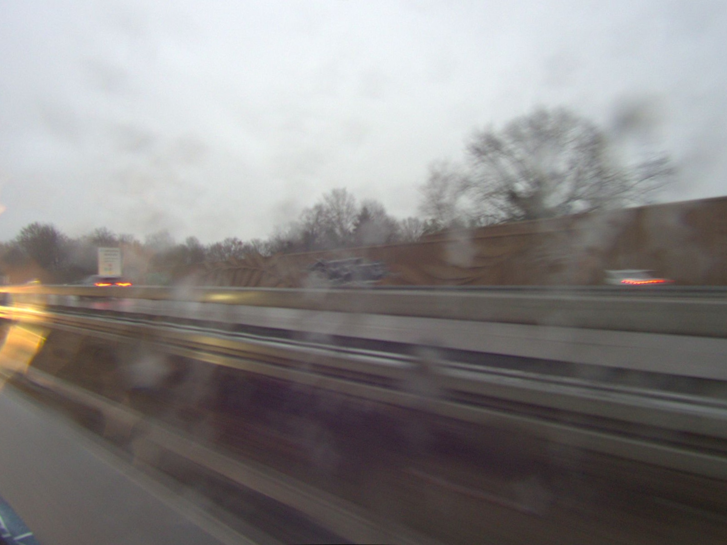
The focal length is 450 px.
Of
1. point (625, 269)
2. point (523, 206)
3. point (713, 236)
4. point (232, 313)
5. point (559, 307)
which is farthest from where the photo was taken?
point (523, 206)

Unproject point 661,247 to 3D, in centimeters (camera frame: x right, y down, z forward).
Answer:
(1671, -135, 2615)

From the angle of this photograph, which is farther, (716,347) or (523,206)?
(523,206)

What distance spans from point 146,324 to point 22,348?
4.45 metres

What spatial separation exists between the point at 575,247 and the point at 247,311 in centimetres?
1648

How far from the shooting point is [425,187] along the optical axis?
154ft

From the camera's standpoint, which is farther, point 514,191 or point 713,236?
point 514,191

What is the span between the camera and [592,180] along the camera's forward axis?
39.3m

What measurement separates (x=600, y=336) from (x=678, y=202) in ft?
91.6

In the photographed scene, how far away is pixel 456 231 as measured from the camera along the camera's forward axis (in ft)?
132

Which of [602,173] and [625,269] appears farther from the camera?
[602,173]

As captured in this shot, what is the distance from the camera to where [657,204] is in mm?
26211

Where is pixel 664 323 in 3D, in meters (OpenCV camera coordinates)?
(1.60, 0.26, 2.47)

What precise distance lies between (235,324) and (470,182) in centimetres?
3124

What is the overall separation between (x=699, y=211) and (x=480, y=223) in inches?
682

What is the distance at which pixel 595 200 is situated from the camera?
34.5 meters

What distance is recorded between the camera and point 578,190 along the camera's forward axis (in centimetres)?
3947

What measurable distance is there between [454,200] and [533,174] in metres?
11.7

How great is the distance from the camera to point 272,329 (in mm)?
11793

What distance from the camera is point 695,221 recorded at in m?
24.7

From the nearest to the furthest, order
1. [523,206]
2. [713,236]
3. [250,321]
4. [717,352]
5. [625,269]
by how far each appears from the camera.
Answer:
[717,352] < [625,269] < [250,321] < [713,236] < [523,206]

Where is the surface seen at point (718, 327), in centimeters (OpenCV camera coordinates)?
(176, 27, 233)

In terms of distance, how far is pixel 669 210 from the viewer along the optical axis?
1011 inches
